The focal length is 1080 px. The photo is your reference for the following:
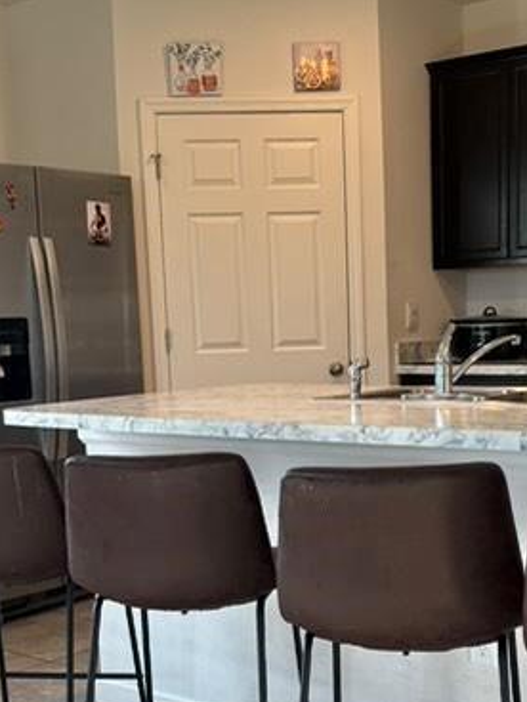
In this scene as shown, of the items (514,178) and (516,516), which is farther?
(514,178)

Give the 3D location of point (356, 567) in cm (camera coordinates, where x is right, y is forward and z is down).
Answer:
(17, 190, 39)

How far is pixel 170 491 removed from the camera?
87.4 inches

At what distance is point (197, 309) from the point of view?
4961 mm

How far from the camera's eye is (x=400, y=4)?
5.08 metres

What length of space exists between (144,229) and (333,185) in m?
0.88

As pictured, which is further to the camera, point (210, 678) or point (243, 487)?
point (210, 678)

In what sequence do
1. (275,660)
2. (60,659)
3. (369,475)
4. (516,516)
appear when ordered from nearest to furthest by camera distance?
(369,475) → (516,516) → (275,660) → (60,659)

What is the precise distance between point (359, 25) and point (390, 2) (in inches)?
7.9

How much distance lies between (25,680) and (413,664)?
159 cm

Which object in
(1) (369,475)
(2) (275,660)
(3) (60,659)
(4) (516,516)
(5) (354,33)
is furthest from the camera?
(5) (354,33)

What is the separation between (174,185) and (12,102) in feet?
3.39

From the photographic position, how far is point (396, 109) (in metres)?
5.08

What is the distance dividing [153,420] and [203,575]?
0.47 metres

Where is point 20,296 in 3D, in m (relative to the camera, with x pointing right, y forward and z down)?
(-0.96, 4.35, -0.21)

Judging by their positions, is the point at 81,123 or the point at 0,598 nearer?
the point at 0,598

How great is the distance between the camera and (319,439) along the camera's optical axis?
2.22 metres

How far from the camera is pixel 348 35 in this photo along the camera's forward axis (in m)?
4.96

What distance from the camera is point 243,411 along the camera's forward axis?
8.51 feet

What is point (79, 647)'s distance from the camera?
3809mm

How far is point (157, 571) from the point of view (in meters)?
2.25

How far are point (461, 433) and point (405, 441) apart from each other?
0.12m

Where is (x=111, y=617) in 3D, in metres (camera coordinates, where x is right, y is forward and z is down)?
(-0.48, 3.38, 0.84)
